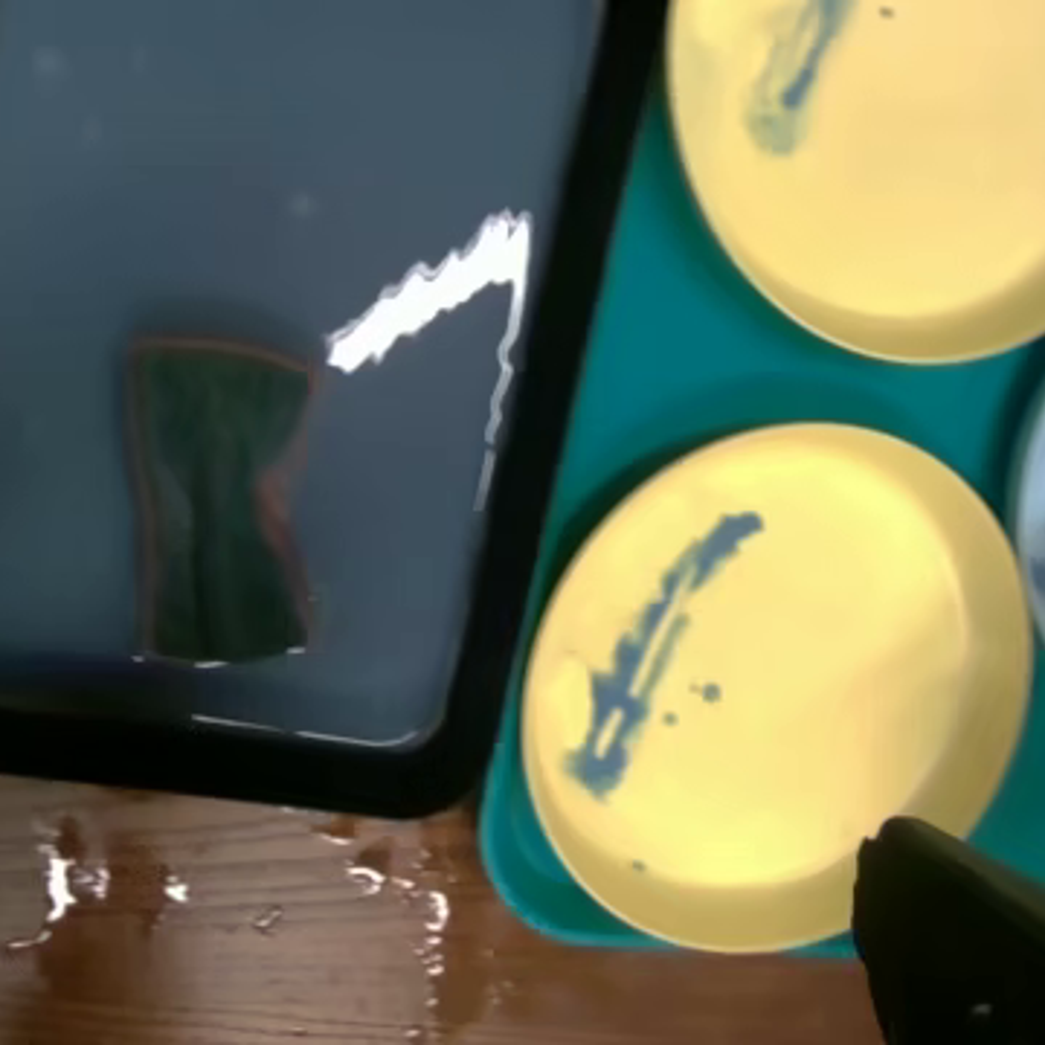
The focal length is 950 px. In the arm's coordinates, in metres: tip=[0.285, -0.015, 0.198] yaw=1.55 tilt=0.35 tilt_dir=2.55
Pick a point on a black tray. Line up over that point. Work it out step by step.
Black tray: at (68, 715)
Where the gripper would land: (273, 529)
Offset right in the image: about -0.064 m
Offset up in the image: about -0.057 m
Image right, in the arm's axes = (cos(yaw), sin(yaw)) = (cos(1.55), sin(1.55)) = (0.021, 1.000)
Image up, in the arm's axes = (-sin(yaw), cos(yaw)) = (-1.000, 0.021)
Move = offset right * image right + offset up * image up = -0.064 * (0.021, 1.000) + (-0.057) * (-1.000, 0.021) = (0.056, -0.065) m
Target = tip + move = (0.285, -0.015) + (0.056, -0.065) = (0.341, -0.080) m
Length of the move = sqrt(0.056^2 + (-0.065)^2) = 0.086 m
Lined up before the move (within 0.02 m)? 0.086 >= 0.02, so no
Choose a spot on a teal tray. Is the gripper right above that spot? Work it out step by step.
Teal tray: at (701, 373)
Where the gripper would land: (273, 529)
Offset right in the image: about 0.141 m
Offset up in the image: about 0.049 m
Image right, in the arm's axes = (cos(yaw), sin(yaw)) = (cos(1.55), sin(1.55)) = (0.021, 1.000)
Image up, in the arm's axes = (-sin(yaw), cos(yaw)) = (-1.000, 0.021)
Move = offset right * image right + offset up * image up = 0.141 * (0.021, 1.000) + 0.049 * (-1.000, 0.021) = (-0.046, 0.142) m
Target = tip + move = (0.285, -0.015) + (-0.046, 0.142) = (0.239, 0.127) m
Length of the move = sqrt((-0.046)^2 + 0.142^2) = 0.149 m
Lined up (within 0.02 m)? 0.149 >= 0.02, so no
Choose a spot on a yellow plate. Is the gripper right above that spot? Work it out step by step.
Yellow plate: at (785, 651)
Where the gripper would land: (273, 529)
Offset right in the image: about 0.178 m
Offset up in the image: about -0.047 m
Image right, in the arm's axes = (cos(yaw), sin(yaw)) = (cos(1.55), sin(1.55)) = (0.021, 1.000)
Image up, in the arm's axes = (-sin(yaw), cos(yaw)) = (-1.000, 0.021)
Move = offset right * image right + offset up * image up = 0.178 * (0.021, 1.000) + (-0.047) * (-1.000, 0.021) = (0.051, 0.177) m
Target = tip + move = (0.285, -0.015) + (0.051, 0.177) = (0.336, 0.162) m
Length of the move = sqrt(0.051^2 + 0.177^2) = 0.184 m
Lined up (within 0.02 m)? 0.184 >= 0.02, so no
